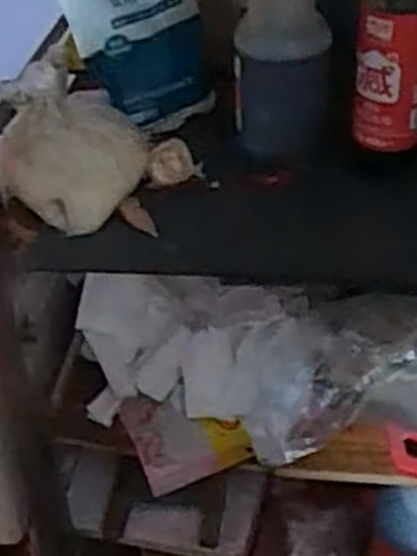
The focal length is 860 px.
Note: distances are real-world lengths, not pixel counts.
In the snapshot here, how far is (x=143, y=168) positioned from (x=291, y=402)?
1.111ft

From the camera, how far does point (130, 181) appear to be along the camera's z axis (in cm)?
74.2

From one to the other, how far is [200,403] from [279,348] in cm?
10.9

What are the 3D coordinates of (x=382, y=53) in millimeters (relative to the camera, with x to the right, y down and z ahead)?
(145, -187, 706)

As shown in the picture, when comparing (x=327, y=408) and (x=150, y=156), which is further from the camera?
(x=327, y=408)

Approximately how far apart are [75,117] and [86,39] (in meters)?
0.141

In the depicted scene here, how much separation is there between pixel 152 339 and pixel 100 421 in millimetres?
110

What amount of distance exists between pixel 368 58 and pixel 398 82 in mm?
33

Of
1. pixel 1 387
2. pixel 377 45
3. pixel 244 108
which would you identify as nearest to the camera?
pixel 377 45

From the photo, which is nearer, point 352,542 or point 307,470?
point 307,470

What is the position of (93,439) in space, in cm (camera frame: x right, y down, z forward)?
(-13.1, 18.3, 99.5)

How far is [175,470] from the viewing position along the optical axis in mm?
950

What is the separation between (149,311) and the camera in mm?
989

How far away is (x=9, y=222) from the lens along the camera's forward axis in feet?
2.451

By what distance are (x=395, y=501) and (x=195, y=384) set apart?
0.891 ft

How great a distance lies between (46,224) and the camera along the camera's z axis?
2.444 ft

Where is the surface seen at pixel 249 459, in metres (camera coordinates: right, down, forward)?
(0.047, 0.203, 0.980)

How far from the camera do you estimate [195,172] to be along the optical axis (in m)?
0.787

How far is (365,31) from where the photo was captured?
70.3 centimetres

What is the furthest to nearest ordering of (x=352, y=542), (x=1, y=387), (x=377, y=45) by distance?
(x=352, y=542), (x=1, y=387), (x=377, y=45)

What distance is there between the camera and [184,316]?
0.999 metres

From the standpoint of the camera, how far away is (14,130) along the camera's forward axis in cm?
71.5

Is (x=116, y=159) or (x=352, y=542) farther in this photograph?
(x=352, y=542)
